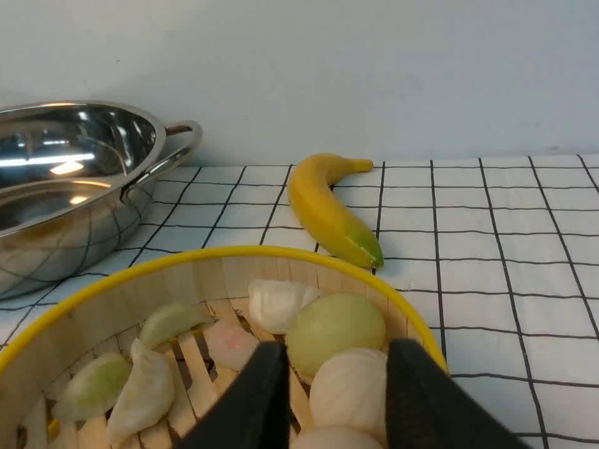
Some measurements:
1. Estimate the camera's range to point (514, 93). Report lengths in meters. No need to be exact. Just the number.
0.53
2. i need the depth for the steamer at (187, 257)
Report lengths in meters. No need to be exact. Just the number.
0.35
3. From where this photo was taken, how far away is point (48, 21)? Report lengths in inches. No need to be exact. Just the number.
21
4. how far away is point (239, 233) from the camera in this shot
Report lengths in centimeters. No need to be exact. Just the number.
47
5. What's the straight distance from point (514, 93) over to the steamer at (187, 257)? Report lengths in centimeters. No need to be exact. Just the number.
35
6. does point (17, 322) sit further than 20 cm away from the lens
yep
